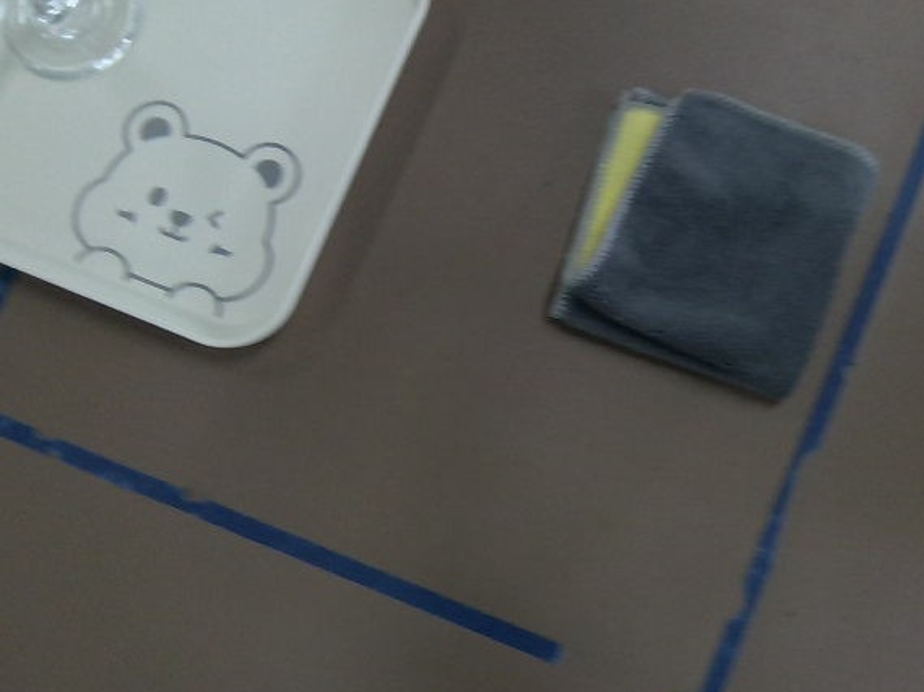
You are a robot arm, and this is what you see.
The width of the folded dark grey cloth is 12.7 cm.
